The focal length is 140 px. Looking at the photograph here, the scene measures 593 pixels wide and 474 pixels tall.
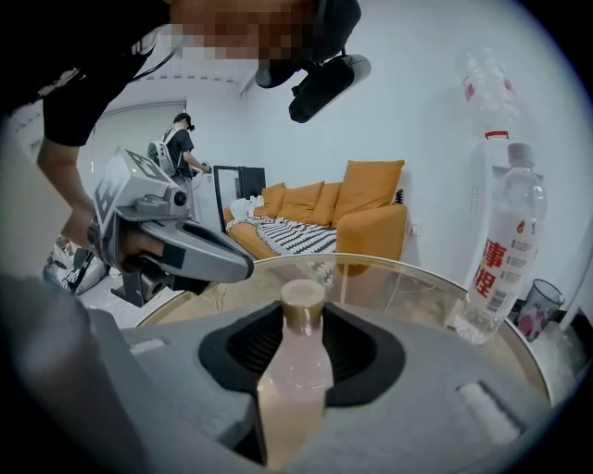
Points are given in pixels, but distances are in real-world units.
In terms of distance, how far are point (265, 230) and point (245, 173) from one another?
131.5 cm

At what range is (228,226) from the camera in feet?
5.274

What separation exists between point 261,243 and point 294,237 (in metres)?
0.238

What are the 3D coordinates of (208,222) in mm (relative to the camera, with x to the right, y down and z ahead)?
(-1664, -211, 2329)

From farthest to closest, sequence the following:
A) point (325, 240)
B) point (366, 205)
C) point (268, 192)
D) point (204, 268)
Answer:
point (268, 192)
point (366, 205)
point (325, 240)
point (204, 268)

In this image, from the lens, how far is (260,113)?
1.824 metres

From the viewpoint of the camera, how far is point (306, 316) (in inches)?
3.59

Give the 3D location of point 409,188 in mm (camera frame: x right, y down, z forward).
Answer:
(739, -306, 768)

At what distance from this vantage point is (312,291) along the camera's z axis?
0.097 metres

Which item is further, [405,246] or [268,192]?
[268,192]

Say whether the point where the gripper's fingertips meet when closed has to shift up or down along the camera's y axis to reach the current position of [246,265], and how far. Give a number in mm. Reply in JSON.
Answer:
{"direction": "up", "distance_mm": 24}

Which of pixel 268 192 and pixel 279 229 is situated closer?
pixel 279 229

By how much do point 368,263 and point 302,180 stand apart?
1366 mm

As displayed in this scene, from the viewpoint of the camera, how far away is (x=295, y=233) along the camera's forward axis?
0.892m

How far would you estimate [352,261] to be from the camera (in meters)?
0.382

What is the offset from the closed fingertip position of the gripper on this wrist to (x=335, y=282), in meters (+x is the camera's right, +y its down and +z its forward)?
(0.122, 0.098, 0.303)

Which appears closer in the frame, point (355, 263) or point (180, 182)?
point (355, 263)

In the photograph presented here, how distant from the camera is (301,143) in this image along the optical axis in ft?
4.564

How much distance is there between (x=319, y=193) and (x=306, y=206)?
159 millimetres

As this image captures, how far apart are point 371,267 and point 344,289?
0.113m

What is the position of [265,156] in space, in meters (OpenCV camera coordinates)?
(-0.520, -1.213, 2.001)

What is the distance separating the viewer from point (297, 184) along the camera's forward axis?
1.604m

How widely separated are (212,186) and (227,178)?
797 millimetres

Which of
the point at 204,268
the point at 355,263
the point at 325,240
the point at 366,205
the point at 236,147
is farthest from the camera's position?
the point at 236,147

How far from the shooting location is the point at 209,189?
2231 millimetres

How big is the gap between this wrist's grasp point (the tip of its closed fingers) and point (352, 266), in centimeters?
32.4

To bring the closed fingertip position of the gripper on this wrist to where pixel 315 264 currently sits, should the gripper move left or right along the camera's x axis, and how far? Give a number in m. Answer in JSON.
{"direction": "right", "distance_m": 0.057}
